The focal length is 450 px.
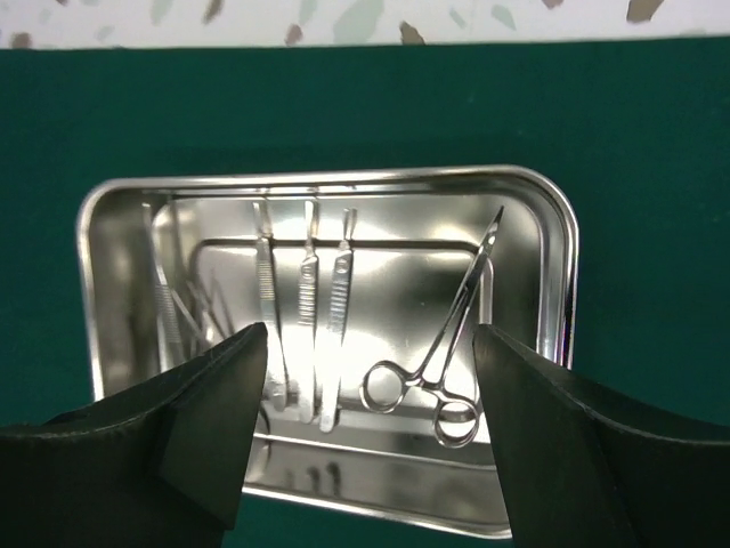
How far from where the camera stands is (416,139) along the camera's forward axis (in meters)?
0.223

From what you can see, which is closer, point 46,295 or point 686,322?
point 686,322

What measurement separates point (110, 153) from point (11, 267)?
11.5 cm

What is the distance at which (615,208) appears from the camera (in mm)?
204

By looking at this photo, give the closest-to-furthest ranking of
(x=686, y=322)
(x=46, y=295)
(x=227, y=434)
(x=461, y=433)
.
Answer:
(x=227, y=434) → (x=686, y=322) → (x=461, y=433) → (x=46, y=295)

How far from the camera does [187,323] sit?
0.888ft

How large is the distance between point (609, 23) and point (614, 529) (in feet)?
0.692

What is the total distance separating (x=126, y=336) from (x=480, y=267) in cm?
20.6

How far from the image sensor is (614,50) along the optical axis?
0.196 m

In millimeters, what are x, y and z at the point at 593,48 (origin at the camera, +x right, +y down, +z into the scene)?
(98, -104, 198)

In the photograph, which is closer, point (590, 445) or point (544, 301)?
point (590, 445)

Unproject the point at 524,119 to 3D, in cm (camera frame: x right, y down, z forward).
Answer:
(7.0, -7.6, 20.9)

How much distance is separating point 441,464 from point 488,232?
0.413ft

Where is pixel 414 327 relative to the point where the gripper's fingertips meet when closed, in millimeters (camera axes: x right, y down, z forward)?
(23, 6, 86)

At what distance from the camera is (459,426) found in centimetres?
23.6

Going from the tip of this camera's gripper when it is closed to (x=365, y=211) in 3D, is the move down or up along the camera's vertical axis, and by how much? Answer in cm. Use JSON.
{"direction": "up", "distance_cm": 5.4}

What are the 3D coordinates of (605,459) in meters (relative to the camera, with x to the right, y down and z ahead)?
(0.034, 0.026, 0.065)

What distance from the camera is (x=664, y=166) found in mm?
197

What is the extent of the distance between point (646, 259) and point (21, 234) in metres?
0.375

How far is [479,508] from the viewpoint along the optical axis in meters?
0.223

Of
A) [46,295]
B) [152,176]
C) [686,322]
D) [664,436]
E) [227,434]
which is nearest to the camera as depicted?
[664,436]

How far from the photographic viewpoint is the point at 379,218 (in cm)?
23.3

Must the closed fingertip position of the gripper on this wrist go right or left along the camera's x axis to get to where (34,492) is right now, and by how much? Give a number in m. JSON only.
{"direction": "left", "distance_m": 0.038}

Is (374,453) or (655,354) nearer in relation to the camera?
(655,354)

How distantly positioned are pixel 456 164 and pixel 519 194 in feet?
0.109

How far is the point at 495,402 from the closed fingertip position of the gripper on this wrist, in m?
0.047

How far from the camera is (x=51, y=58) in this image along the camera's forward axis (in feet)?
0.904
